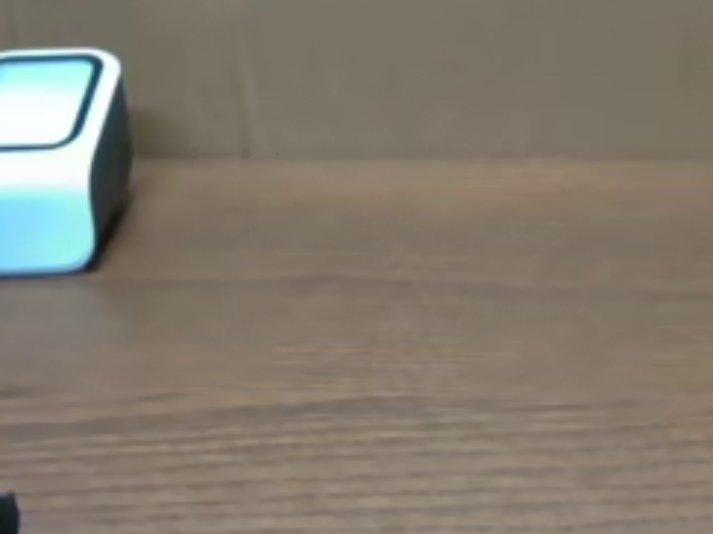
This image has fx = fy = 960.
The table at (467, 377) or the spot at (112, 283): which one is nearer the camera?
It's the table at (467, 377).
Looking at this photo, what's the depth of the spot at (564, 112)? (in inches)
It's 23.7 inches away.
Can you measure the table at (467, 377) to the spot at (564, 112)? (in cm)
They're about 24.9 centimeters apart.
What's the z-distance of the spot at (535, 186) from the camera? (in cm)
Depth: 58.5 centimeters.
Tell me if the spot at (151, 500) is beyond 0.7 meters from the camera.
Nope
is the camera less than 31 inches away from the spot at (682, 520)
Yep
